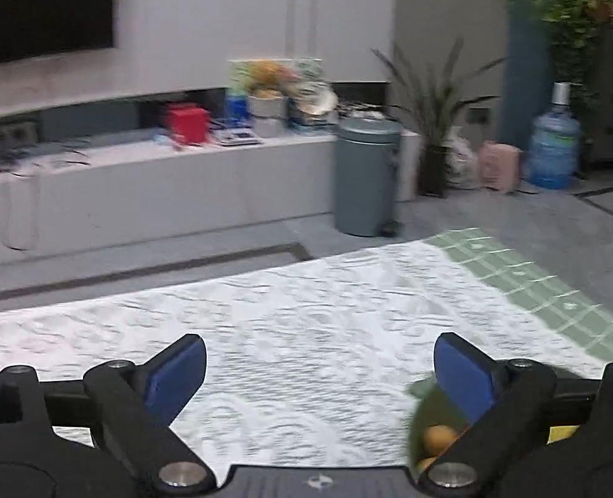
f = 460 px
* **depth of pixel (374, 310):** 1.9 feet
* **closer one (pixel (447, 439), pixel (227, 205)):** pixel (447, 439)
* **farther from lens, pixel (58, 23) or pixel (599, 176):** pixel (599, 176)
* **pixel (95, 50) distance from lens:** 4.8 feet
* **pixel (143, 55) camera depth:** 5.1 feet
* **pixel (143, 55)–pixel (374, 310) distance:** 4.8 feet
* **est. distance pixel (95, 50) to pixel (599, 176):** 9.5 feet
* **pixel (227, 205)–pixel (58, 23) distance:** 3.0 feet
